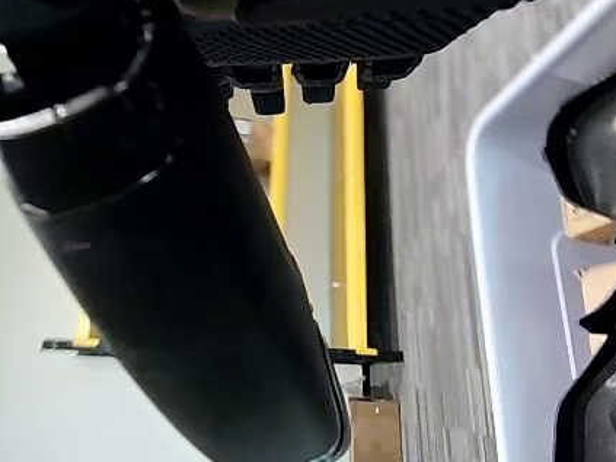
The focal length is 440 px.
[INFO] measured depth of the point at (233, 367): 7.1 centimetres
[INFO] measured depth of the point at (312, 359): 8.0 centimetres
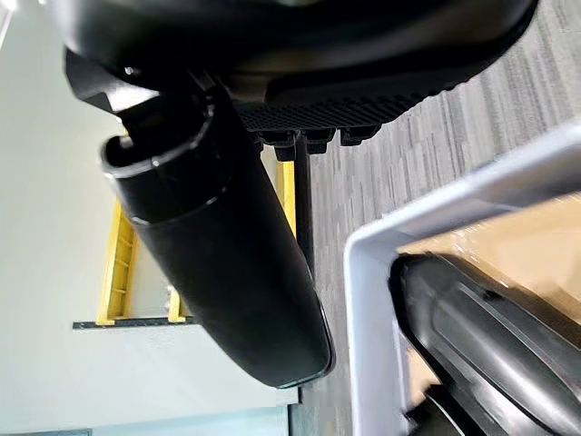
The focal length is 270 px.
[INFO] measured depth of the point at (563, 52): 57.7 centimetres
[INFO] measured depth of the point at (358, 381): 42.9 centimetres
